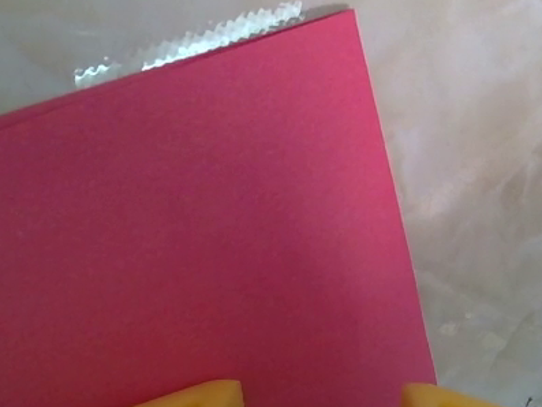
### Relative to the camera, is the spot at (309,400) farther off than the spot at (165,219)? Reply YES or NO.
YES

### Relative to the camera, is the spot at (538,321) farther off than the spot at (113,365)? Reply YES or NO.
YES

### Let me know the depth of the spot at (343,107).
roughly 8.8 centimetres

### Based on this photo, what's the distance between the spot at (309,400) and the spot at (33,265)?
roughly 5.5 centimetres

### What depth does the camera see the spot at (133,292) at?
roughly 7.9 centimetres

